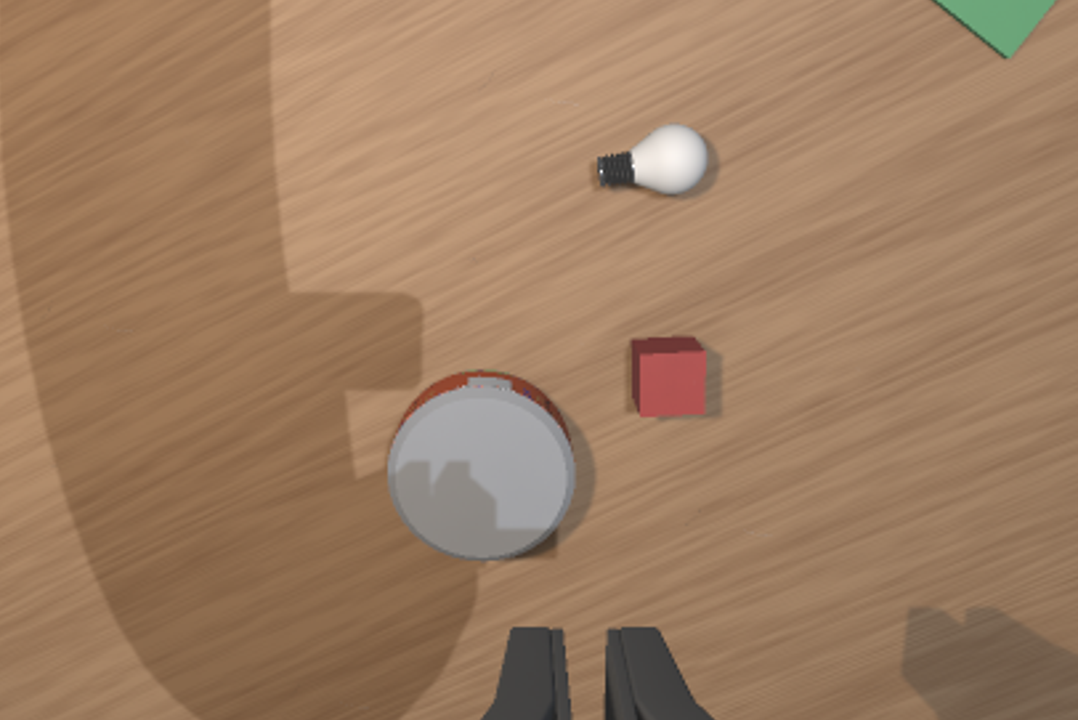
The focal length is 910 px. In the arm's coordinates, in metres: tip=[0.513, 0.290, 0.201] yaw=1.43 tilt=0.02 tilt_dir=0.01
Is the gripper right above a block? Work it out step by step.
Block: at (667, 375)
Going straight down, the gripper lands at: (534, 296)
Gap right in the picture ~ 0.058 m
Gap up in the picture ~ -0.029 m
Picture right, in the arm's axes = (cos(yaw), sin(yaw)) = (cos(1.43), sin(1.43)) = (0.140, 0.990)
Picture up, in the arm's axes = (-sin(yaw), cos(yaw)) = (-0.990, 0.140)
Move = gap right * picture right + gap up * picture up = 0.058 * (0.140, 0.990) + (-0.029) * (-0.990, 0.140) = (0.037, 0.053) m
New position = tip + move = (0.513, 0.290) + (0.037, 0.053) = (0.550, 0.343) m
Length of the move = sqrt(0.037**2 + 0.053**2) = 0.065 m
Lined up (within 0.02 m)? 0.065 >= 0.02, so no
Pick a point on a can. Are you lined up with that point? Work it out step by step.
Can: at (481, 466)
Going straight down, the gripper lands at: (534, 296)
Gap right in the picture ~ -0.025 m
Gap up in the picture ~ -0.069 m
Picture right, in the arm's axes = (cos(yaw), sin(yaw)) = (cos(1.43), sin(1.43)) = (0.140, 0.990)
Picture up, in the arm's axes = (-sin(yaw), cos(yaw)) = (-0.990, 0.140)
Move = gap right * picture right + gap up * picture up = -0.025 * (0.140, 0.990) + (-0.069) * (-0.990, 0.140) = (0.065, -0.034) m
New position = tip + move = (0.513, 0.290) + (0.065, -0.034) = (0.578, 0.256) m
Length of the move = sqrt(0.065**2 + (-0.034)**2) = 0.073 m
Lined up (within 0.02 m)? 0.073 >= 0.02, so no
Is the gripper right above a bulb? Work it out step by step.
Bulb: at (659, 160)
Going straight down, the gripper lands at: (534, 296)
Gap right in the picture ~ 0.051 m
Gap up in the picture ~ 0.062 m
Picture right, in the arm's axes = (cos(yaw), sin(yaw)) = (cos(1.43), sin(1.43)) = (0.140, 0.990)
Picture up, in the arm's axes = (-sin(yaw), cos(yaw)) = (-0.990, 0.140)
Move = gap right * picture right + gap up * picture up = 0.051 * (0.140, 0.990) + 0.062 * (-0.990, 0.140) = (-0.054, 0.059) m
New position = tip + move = (0.513, 0.290) + (-0.054, 0.059) = (0.459, 0.349) m
Length of the move = sqrt((-0.054)**2 + 0.059**2) = 0.080 m
Lined up (within 0.02 m)? 0.080 >= 0.02, so no
